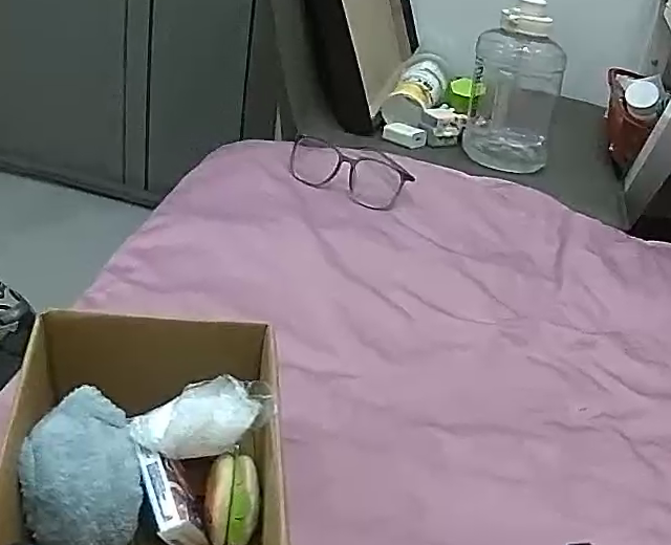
what depth is the white crinkly bag at (x=199, y=416) at
Answer: ~44.3 cm
From where the camera sits, does the burger-shaped toy at (x=231, y=498) lie nearer than the point at (x=650, y=63)? True or false?
Answer: true
Could you check if the grey-blue plush at (x=80, y=473) is closer to the camera than 100 cm? True or false?
Answer: true
In terms of depth, which comes first from the camera: the small printed packet at (x=171, y=504) or the point at (x=284, y=406)?
Answer: the small printed packet at (x=171, y=504)
delta depth the point at (x=42, y=187) vs the point at (x=112, y=409)?
Answer: ~126.6 cm
